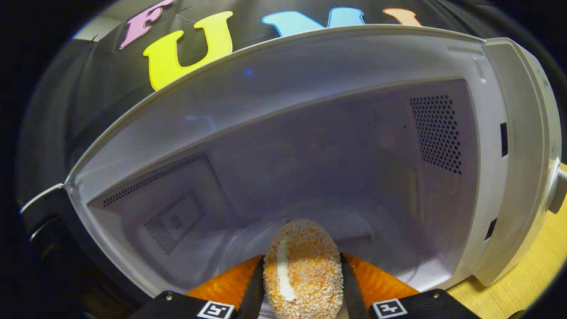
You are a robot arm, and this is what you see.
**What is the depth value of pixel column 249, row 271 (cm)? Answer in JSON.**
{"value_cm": 10.9}

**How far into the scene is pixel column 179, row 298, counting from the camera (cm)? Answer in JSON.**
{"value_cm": 5.6}

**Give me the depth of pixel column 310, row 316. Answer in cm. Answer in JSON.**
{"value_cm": 8.3}

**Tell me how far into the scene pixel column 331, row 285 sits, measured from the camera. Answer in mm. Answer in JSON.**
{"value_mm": 96}

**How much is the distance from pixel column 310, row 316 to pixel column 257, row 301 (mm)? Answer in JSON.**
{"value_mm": 38}

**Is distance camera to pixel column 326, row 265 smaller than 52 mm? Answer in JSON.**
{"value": false}

